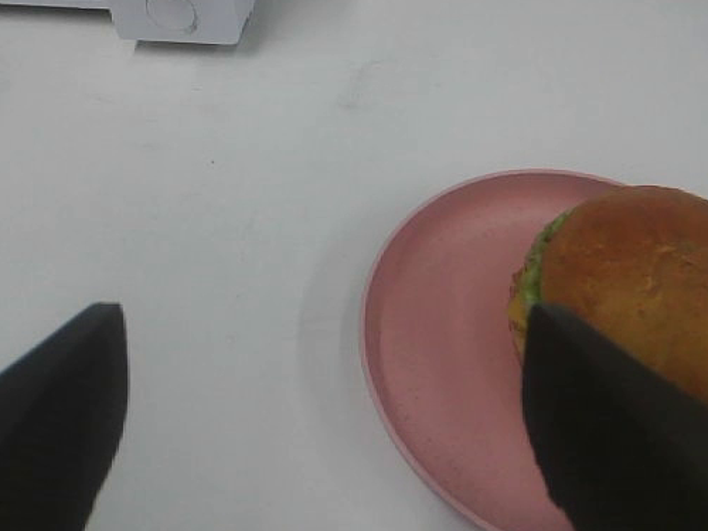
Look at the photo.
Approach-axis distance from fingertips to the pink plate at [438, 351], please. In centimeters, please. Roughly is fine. roughly 20 cm
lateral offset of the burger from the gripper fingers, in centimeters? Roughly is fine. right 13 cm
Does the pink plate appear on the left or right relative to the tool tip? right
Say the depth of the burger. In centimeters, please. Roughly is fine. roughly 28 cm
